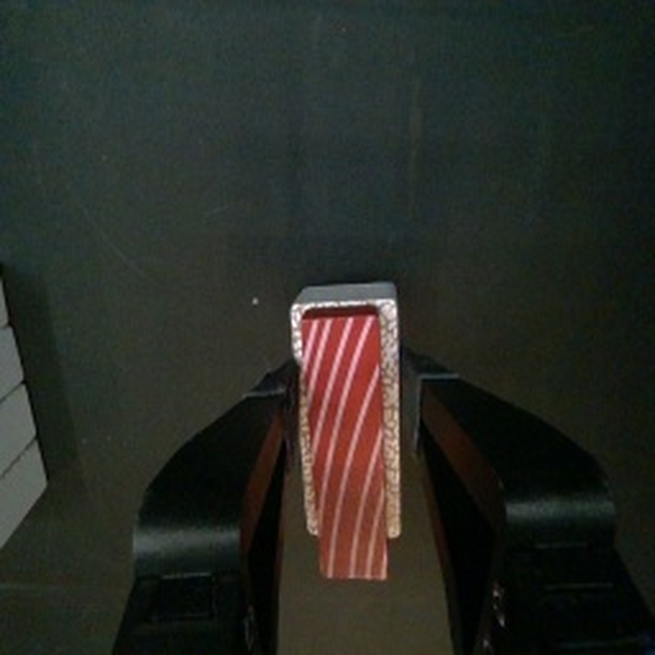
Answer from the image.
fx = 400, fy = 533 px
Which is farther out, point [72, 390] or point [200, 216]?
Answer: Point [72, 390] lies farther out.
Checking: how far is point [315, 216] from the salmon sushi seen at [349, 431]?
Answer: approx 0.059 meters
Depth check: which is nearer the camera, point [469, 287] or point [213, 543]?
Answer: Looks like point [213, 543].
